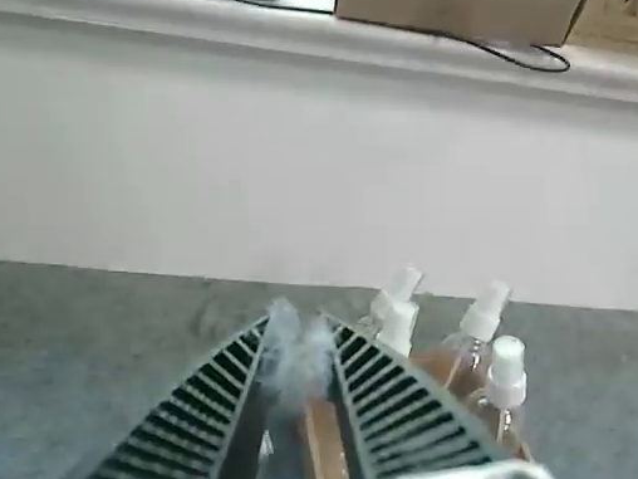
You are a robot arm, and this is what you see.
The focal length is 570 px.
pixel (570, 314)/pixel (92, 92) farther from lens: Pixel (570, 314).
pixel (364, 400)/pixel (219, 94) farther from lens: Pixel (219, 94).
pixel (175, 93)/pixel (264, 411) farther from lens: Pixel (175, 93).
